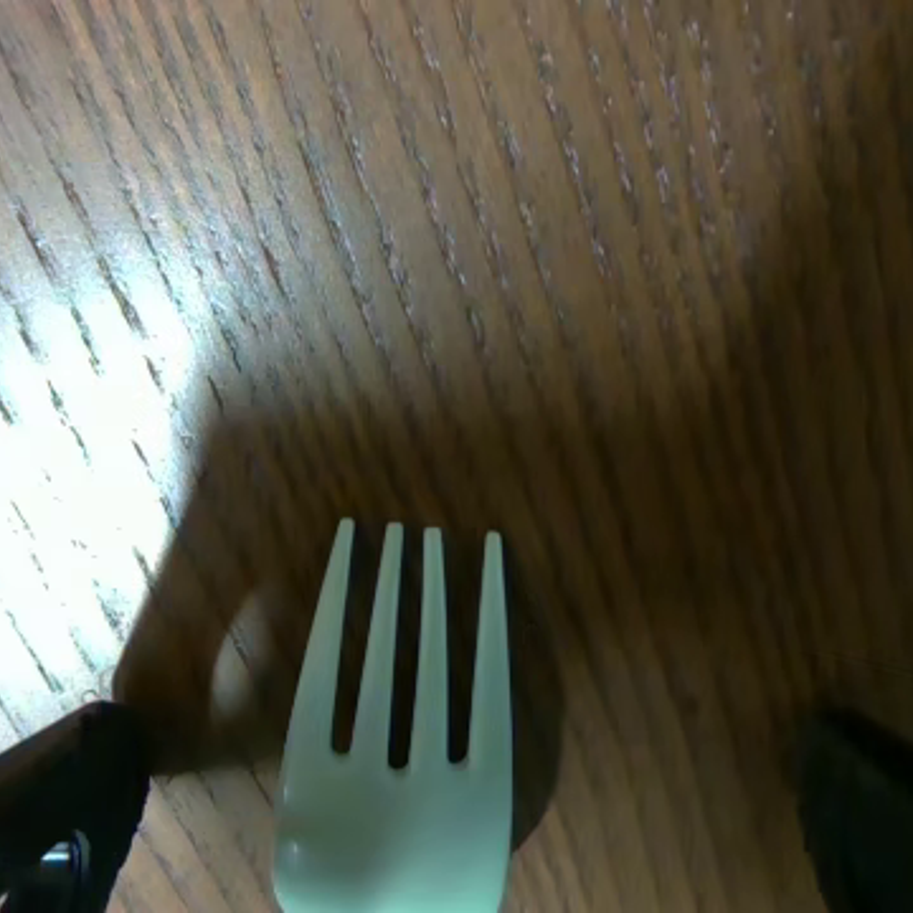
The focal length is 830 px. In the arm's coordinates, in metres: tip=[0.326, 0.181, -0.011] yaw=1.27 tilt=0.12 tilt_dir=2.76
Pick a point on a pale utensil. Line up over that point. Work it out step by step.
Pale utensil: pixel (391, 835)
Where the gripper would land: (454, 748)
Offset right in the image ≈ -0.006 m
Offset up in the image ≈ -0.004 m
Image right, in the arm's axes = (cos(yaw), sin(yaw)) = (cos(1.27), sin(1.27)) = (0.296, 0.955)
Image up, in the arm's axes = (-sin(yaw), cos(yaw)) = (-0.955, 0.296)
Move = offset right × image right + offset up × image up = -0.006 × (0.296, 0.955) + (-0.004) × (-0.955, 0.296) = (0.002, -0.007) m
Target = tip + move = (0.326, 0.181) + (0.002, -0.007) = (0.328, 0.174) m
Distance to move = √(0.002² + (-0.007)²) = 0.007 m
Already lined up (within 0.02 m)? 0.007 < 0.02, so yes
